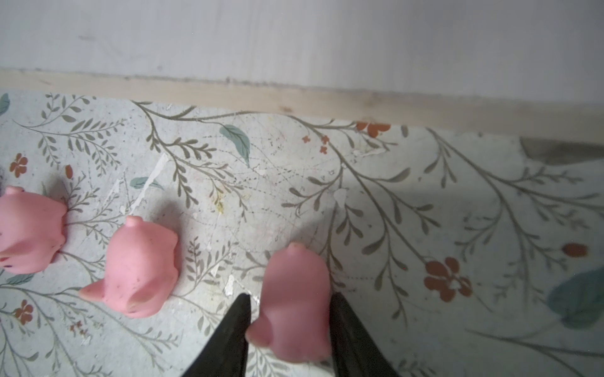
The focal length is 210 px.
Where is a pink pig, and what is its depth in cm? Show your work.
Position in the image: (135, 288)
Edges: (107, 252), (171, 290)
Size in the image = sqrt((171 - 107)^2 + (290 - 252)^2) = 74 px
Physical size: about 3.5 cm
Distance from the camera = focal length * physical size / size in the image = 210 * 3.5 / 74 = 9.9 cm
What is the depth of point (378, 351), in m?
0.062
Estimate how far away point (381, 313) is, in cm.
9.9
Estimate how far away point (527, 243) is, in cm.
8.9
